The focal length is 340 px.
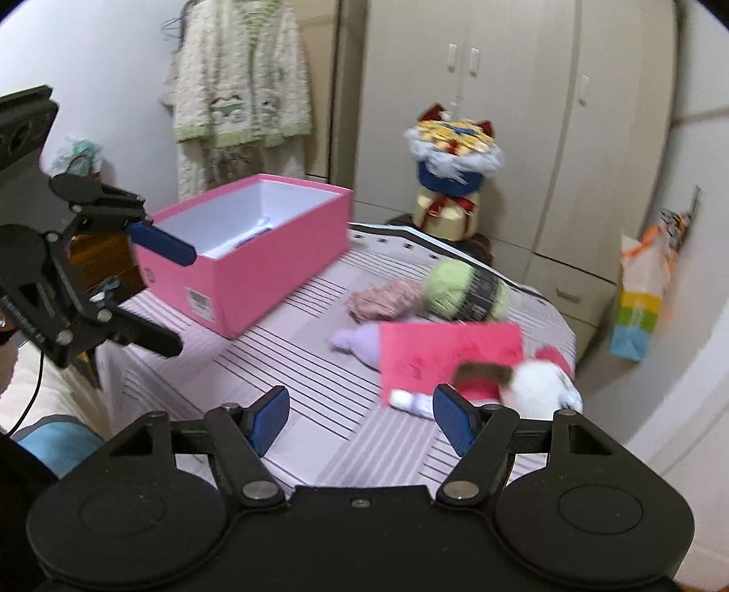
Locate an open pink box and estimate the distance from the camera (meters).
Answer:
[255,255], 0.375 meters

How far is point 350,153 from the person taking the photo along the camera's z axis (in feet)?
4.31

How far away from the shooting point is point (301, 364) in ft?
1.24

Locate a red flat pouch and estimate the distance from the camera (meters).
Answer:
(447, 360), 0.359 meters

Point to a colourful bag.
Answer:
[643, 301]

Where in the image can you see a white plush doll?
[542, 387]

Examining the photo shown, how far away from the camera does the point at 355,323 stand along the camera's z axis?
1.453 feet

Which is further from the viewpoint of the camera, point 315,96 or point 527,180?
point 315,96

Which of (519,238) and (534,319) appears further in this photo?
(519,238)

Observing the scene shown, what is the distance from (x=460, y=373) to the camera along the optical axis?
0.33 m

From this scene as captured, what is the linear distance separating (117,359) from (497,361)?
1.517 ft

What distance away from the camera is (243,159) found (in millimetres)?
1489

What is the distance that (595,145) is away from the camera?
30.00 inches

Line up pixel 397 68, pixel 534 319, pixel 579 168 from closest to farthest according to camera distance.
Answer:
pixel 534 319
pixel 579 168
pixel 397 68

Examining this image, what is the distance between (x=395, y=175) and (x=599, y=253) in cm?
77.8

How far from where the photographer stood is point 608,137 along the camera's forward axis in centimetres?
72.5

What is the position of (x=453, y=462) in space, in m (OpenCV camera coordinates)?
(0.088, 0.137, 0.289)

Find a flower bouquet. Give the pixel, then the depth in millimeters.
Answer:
(456,160), 779 millimeters

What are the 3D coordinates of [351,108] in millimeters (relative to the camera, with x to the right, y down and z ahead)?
(-29, -812, 1149)

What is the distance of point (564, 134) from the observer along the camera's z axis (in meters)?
0.80

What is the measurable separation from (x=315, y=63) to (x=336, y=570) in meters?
1.54

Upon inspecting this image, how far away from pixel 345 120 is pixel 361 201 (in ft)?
1.09

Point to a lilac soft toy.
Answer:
(360, 342)
